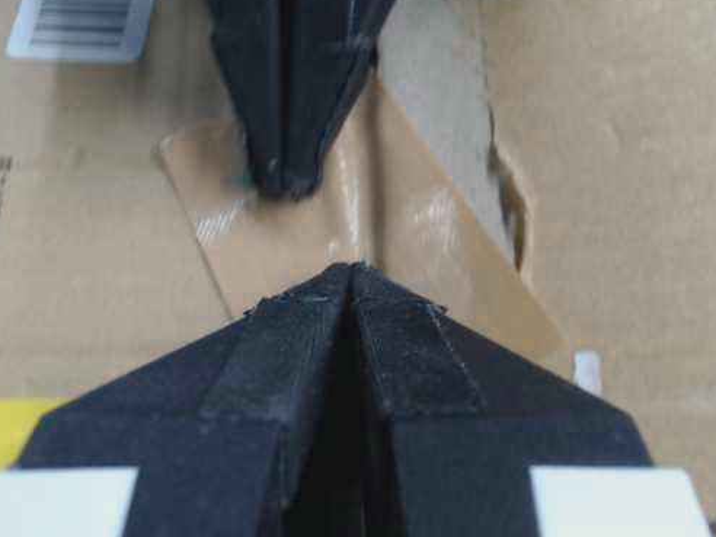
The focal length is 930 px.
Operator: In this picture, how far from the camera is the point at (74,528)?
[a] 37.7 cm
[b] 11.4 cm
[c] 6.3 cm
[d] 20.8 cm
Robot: c
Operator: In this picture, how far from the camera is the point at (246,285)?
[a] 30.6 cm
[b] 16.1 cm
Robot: b
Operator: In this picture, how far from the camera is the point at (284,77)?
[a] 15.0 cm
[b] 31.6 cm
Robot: a
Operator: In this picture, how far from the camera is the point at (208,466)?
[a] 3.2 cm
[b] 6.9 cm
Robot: b
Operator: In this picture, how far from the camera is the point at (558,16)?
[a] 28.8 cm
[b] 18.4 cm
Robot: b
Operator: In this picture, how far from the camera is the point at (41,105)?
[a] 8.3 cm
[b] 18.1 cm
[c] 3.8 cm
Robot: b
